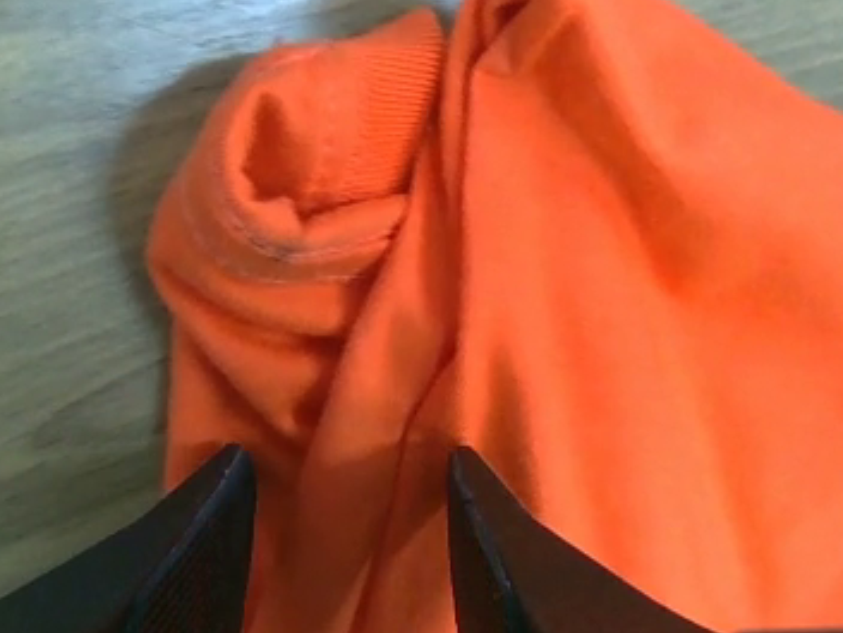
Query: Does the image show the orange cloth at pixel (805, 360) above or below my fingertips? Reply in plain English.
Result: The orange cloth at pixel (805, 360) appears above the fingertips in the image.
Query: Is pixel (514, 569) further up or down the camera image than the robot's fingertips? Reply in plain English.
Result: Pixel (514, 569) is further down in the camera image.
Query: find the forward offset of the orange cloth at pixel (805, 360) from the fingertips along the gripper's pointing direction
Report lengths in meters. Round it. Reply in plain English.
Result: 0.02m more.
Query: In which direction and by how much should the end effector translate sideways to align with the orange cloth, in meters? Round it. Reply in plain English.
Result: That's 0.08m right.
